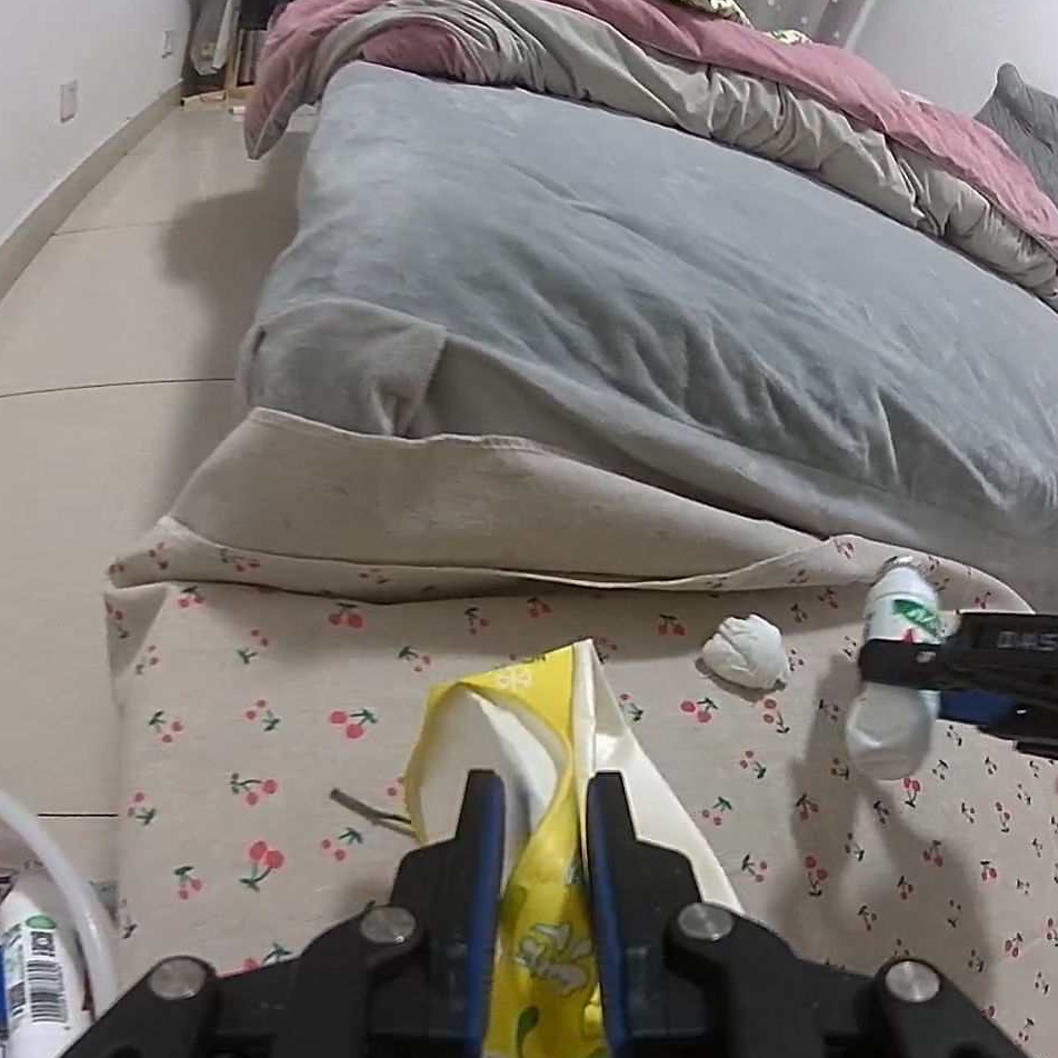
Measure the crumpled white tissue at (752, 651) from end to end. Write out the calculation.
Real size ≈ 3.5 cm
Edge pixels: (729, 687), (771, 624)
Size in the image = √((771 − 729)² + (687 − 624)²) = 76 px
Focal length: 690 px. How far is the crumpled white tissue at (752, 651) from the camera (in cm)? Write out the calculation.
Depth = focal length × real size ÷ size in the image = 690 × 3.5 ÷ 76 = 31.8 cm
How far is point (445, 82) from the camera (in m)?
0.616
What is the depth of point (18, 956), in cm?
17.6
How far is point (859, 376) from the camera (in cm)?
32.3
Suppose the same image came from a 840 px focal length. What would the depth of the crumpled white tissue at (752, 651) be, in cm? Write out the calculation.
Depth = focal length × real size ÷ size in the image = 840 × 3.5 ÷ 76 = 38.7 cm
